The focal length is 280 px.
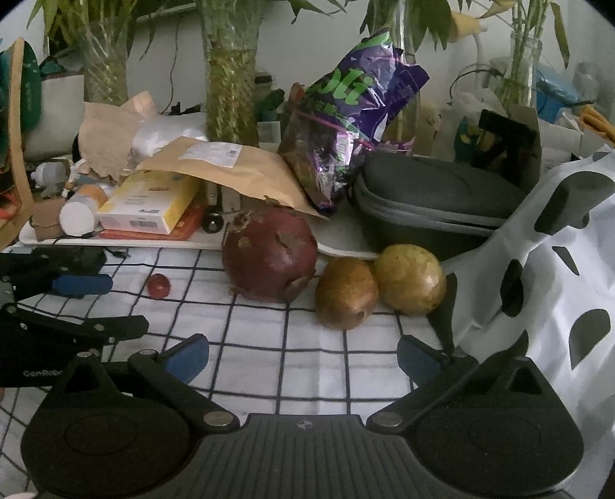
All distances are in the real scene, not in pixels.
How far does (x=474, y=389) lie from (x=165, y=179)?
14.38 inches

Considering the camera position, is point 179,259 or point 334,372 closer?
point 334,372

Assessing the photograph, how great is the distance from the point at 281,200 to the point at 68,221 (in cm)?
26.5

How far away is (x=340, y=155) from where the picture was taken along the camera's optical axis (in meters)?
0.278

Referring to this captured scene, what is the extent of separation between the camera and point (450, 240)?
0.746 ft

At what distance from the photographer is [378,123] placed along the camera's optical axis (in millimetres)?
273

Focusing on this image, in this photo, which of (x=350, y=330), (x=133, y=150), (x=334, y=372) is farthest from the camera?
(x=133, y=150)

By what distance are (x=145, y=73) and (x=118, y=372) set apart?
3.404 ft

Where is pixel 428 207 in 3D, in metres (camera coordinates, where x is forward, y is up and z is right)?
(0.223, 0.050, 0.104)

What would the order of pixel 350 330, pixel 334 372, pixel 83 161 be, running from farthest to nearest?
pixel 83 161 → pixel 350 330 → pixel 334 372

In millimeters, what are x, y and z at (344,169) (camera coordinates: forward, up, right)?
(284, 101, 42)

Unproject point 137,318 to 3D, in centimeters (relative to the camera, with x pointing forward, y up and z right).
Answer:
(17.7, -3.6, -11.8)

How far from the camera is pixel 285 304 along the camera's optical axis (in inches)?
9.36

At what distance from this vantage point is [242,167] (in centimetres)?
27.6

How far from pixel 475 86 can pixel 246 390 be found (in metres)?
0.974

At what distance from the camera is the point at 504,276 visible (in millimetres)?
178

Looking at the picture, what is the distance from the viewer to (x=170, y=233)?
0.959 feet

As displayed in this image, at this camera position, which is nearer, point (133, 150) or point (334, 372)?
point (334, 372)

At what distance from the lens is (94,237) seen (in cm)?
27.7

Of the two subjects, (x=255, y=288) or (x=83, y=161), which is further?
(x=83, y=161)

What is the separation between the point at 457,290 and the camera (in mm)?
219

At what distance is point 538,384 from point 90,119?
468 millimetres

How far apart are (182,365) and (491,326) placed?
0.650ft
